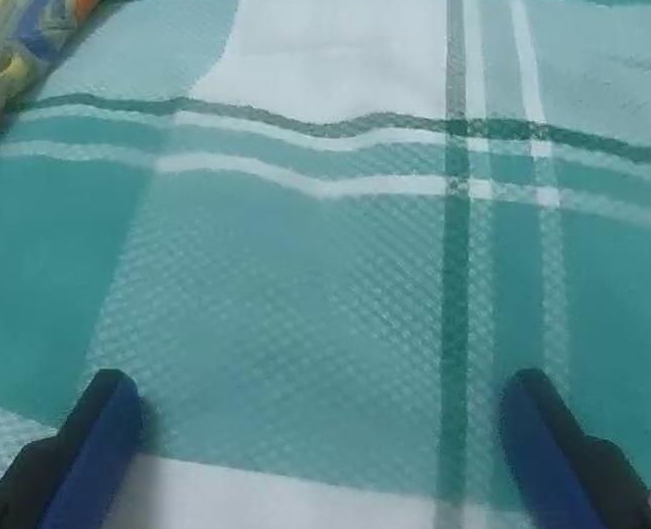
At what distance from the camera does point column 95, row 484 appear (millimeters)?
86 millimeters, roughly.
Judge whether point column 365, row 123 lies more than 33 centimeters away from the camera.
No
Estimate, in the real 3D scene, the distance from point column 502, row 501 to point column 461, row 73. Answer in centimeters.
Just about 11.9 centimeters.
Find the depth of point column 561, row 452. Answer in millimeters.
Close to 85 millimeters.
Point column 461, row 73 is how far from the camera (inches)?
Roughly 6.6 inches from the viewpoint.
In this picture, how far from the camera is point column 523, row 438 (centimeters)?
Around 9.7 centimeters.
